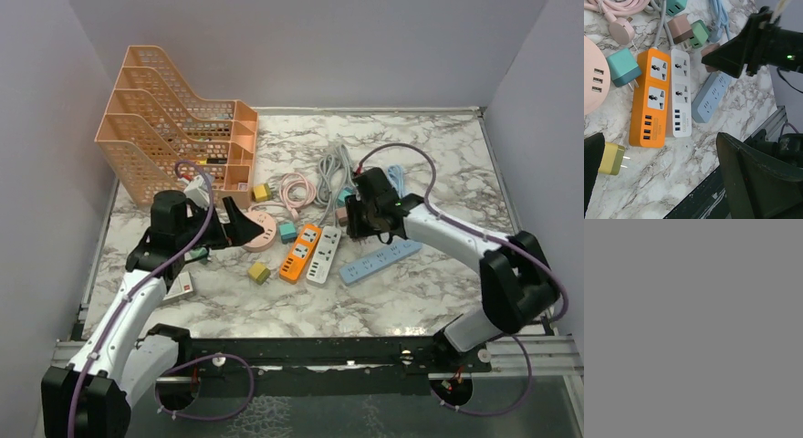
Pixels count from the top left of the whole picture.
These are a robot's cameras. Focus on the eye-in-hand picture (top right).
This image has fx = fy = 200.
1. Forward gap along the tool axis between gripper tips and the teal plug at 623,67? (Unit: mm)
Roughly 151 mm ahead of the tips.
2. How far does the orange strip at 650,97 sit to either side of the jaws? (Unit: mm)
Estimate: 22 mm to the left.
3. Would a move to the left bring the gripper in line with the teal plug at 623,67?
Yes.
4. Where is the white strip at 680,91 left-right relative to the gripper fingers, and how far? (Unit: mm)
Something like 27 mm to the right.
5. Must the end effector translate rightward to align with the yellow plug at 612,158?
No.
